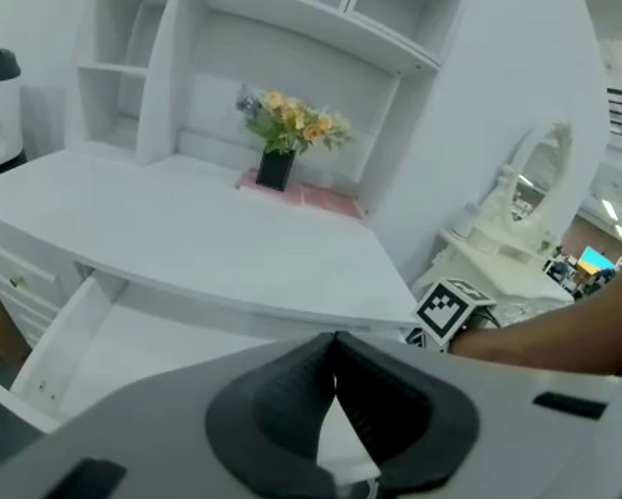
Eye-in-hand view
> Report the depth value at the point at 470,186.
approximately 912 millimetres
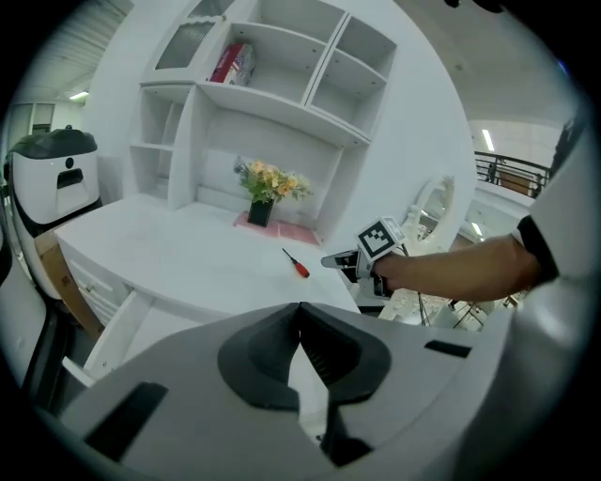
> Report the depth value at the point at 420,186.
approximately 878 millimetres
